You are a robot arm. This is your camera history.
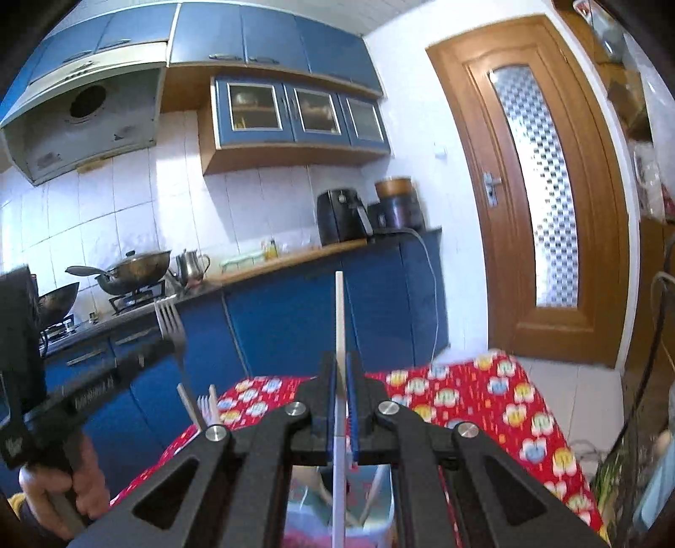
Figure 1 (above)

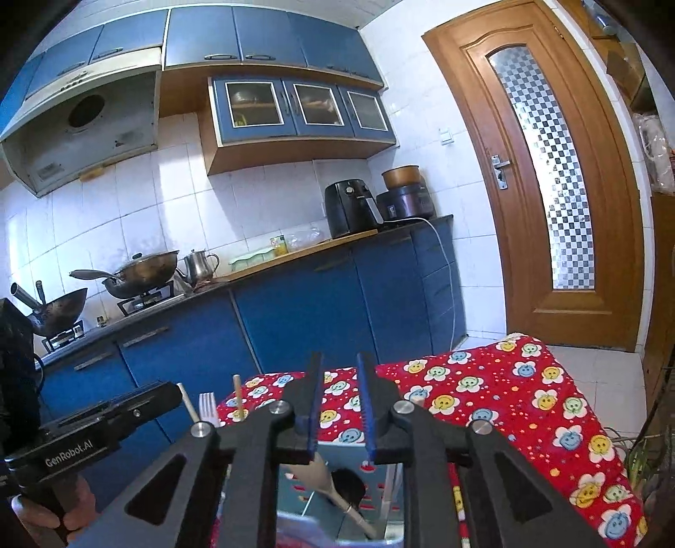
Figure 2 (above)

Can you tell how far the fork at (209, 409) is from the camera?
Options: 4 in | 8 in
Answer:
8 in
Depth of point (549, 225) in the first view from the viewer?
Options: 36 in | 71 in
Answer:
36 in
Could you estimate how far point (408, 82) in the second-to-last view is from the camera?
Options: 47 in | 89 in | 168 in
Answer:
47 in
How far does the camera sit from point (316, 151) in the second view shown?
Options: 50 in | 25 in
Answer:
50 in
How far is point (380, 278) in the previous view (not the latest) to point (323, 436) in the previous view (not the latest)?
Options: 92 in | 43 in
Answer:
43 in
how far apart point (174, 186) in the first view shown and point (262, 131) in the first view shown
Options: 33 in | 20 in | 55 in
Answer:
20 in
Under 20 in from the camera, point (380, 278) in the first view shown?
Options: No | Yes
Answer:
No
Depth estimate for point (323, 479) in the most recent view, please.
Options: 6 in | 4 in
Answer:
6 in
